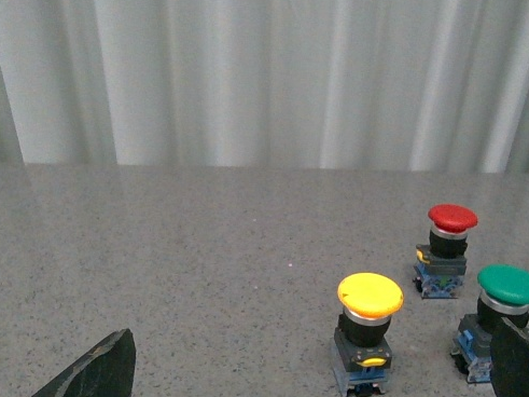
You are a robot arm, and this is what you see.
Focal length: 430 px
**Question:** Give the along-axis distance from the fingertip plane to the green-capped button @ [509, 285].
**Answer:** Around 14.1 cm

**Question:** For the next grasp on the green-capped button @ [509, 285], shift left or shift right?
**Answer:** Right

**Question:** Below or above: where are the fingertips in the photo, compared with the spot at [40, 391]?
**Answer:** Above

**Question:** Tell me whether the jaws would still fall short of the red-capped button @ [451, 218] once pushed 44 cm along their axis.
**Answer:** No

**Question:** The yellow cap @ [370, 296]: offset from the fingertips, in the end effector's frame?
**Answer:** Right 5.3 cm, then down 8.2 cm, then forward 12.9 cm

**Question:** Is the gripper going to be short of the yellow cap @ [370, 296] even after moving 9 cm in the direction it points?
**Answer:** Yes

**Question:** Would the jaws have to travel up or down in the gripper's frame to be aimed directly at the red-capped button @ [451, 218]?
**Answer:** Down

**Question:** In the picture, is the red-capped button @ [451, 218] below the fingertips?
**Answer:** No

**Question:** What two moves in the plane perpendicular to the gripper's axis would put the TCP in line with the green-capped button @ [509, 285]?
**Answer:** Right 14.3 cm, then down 8.3 cm

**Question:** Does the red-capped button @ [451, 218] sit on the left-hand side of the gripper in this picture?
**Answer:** No

